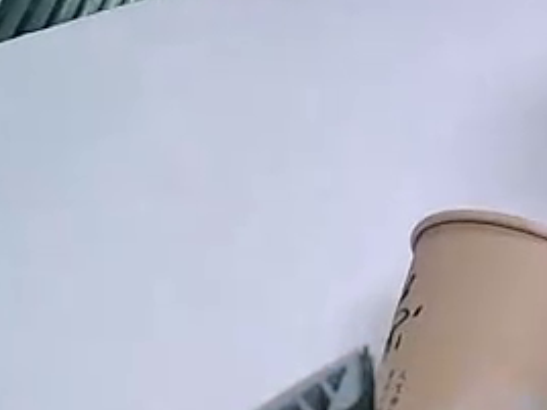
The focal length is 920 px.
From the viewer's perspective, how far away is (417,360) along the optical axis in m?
0.233

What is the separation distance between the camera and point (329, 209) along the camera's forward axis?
379 millimetres

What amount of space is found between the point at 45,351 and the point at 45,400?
0.085ft

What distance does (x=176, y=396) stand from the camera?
349 mm

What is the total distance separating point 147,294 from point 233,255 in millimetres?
39

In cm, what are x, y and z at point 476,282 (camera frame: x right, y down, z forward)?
(5.2, 2.0, 23.2)

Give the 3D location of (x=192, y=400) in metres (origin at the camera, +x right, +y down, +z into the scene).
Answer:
(-0.029, 0.071, 0.345)

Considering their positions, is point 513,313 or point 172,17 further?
point 172,17

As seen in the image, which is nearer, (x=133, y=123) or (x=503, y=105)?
(x=503, y=105)

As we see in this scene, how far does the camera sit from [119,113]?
0.499 metres

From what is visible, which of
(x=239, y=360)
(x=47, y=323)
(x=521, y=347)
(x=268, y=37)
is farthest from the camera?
(x=268, y=37)

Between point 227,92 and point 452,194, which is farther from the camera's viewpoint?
point 227,92

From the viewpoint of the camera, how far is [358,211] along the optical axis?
0.370 meters

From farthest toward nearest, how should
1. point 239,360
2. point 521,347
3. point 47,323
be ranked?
point 47,323 → point 239,360 → point 521,347

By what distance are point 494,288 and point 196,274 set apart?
0.182 m

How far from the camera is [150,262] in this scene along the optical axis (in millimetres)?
408

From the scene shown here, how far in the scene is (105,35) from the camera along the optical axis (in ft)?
1.840

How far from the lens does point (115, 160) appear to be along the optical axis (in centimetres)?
47.2

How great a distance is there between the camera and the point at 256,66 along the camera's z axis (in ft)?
1.550

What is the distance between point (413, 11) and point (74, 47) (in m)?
0.219

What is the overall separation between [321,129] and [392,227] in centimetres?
7.8

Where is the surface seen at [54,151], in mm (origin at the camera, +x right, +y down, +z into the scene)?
(-111, -27, 501)

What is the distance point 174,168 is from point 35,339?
0.098m
